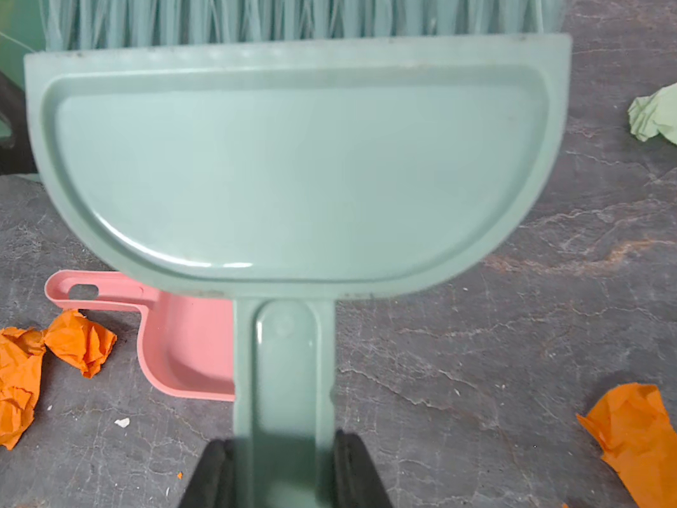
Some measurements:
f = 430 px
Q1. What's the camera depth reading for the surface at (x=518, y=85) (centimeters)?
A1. 9.1 centimeters.

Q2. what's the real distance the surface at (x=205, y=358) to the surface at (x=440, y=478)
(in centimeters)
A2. 17.2 centimeters.

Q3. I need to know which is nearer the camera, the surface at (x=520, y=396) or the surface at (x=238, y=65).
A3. The surface at (x=238, y=65).

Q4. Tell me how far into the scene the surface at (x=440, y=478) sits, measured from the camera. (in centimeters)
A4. 27.4 centimeters.

